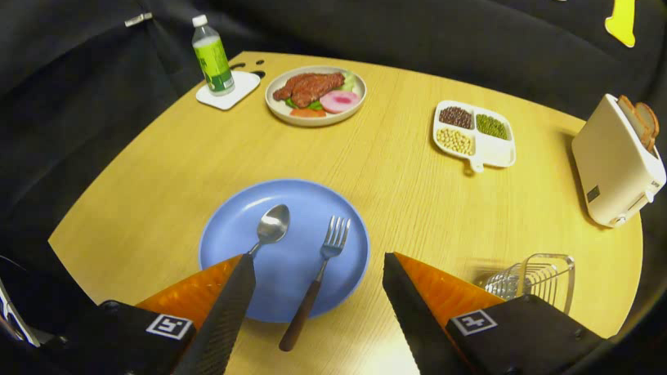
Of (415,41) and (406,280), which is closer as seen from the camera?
(406,280)

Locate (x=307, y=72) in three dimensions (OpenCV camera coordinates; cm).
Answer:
(-5.9, -30.8, 57.1)

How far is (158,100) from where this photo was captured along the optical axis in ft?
2.696

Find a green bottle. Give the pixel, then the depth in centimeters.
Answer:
[212,56], 45.9 centimeters

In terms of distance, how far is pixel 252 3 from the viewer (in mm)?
568

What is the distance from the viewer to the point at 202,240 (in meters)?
0.306

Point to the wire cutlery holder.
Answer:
(539, 277)

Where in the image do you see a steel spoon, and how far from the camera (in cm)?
(271, 225), 33.8 cm

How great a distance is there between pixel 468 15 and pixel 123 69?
3.549 feet

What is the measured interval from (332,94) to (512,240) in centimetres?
45.1

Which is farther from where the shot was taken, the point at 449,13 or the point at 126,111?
the point at 126,111

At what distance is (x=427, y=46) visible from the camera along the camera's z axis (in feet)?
1.820

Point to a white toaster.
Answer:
[616, 162]

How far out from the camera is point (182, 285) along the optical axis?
0.341 ft

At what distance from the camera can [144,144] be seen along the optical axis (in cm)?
46.3

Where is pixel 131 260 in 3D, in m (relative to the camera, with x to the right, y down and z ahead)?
(-0.297, 0.138, 0.304)

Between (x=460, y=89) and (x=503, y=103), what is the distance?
0.116 metres

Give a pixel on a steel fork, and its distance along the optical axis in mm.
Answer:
(318, 273), 300 mm

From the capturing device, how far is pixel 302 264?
1.023 ft

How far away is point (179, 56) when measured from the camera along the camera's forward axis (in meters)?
0.759

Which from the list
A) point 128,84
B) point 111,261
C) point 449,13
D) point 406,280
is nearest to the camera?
point 406,280

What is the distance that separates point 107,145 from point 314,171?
0.868m
